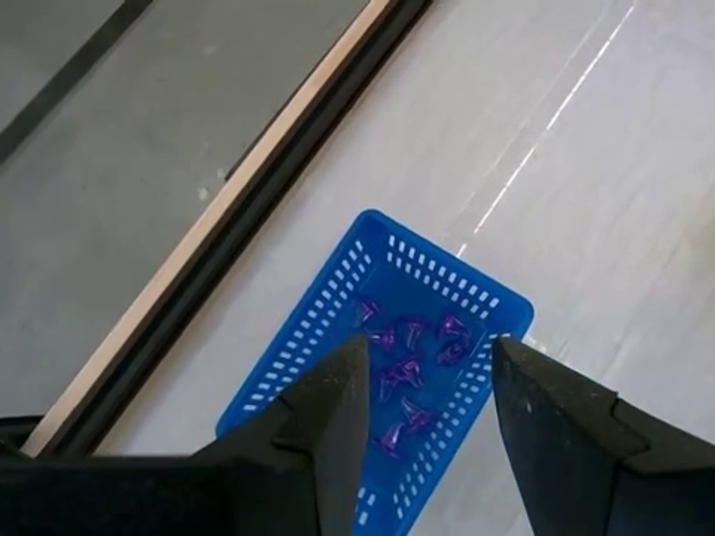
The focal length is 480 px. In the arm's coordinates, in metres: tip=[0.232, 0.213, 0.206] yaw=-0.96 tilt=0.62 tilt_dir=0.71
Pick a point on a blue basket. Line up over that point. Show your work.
Blue basket: at (389, 268)
Spot straight below the gripper: (429, 389)
Error right in the image: about -0.025 m
Error up in the image: about 0.078 m
Image right, in the arm's axes = (cos(yaw), sin(yaw)) = (cos(-0.96), sin(-0.96)) = (0.574, -0.819)
Image up, in the arm's axes = (-sin(yaw), cos(yaw)) = (0.819, 0.574)
Move = error right * image right + error up * image up = -0.025 * (0.574, -0.819) + 0.078 * (0.819, 0.574) = (0.050, 0.065) m
Target = tip + move = (0.232, 0.213) + (0.050, 0.065) = (0.282, 0.278) m
Distance to move = sqrt(0.050^2 + 0.065^2) = 0.082 m
Lined up before moving (within 0.02 m)? 0.082 >= 0.02, so no
